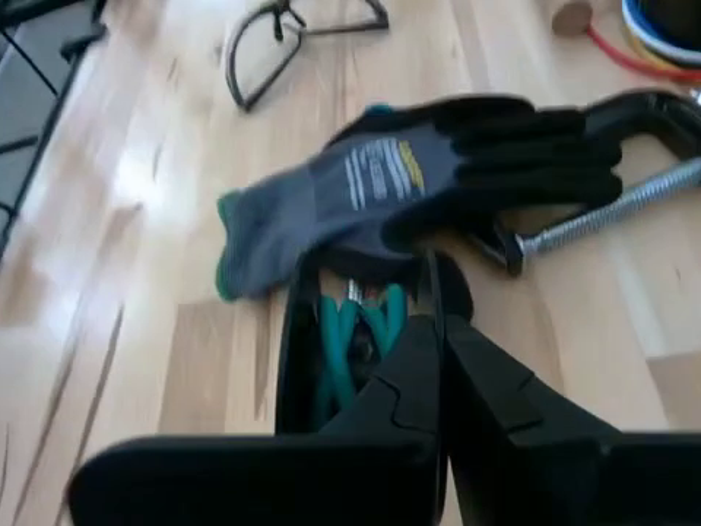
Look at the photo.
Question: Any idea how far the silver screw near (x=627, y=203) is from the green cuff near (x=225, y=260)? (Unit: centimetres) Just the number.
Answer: 22.8

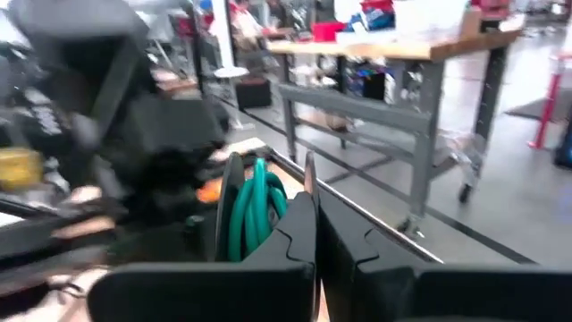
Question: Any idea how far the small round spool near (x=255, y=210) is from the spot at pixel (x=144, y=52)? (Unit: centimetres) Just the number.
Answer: 13.2

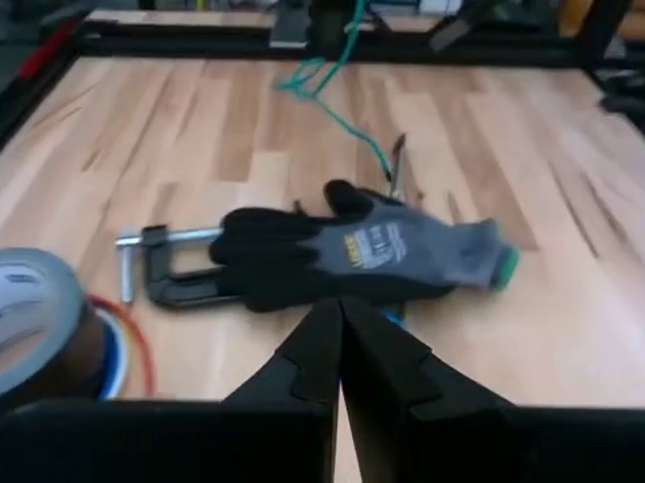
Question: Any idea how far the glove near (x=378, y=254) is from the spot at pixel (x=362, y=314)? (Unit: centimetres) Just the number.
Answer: 23.4

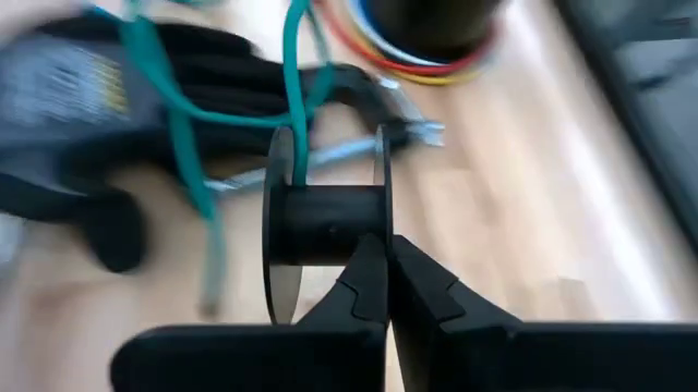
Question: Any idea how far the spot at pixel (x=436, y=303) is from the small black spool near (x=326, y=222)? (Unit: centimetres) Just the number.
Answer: 5.0

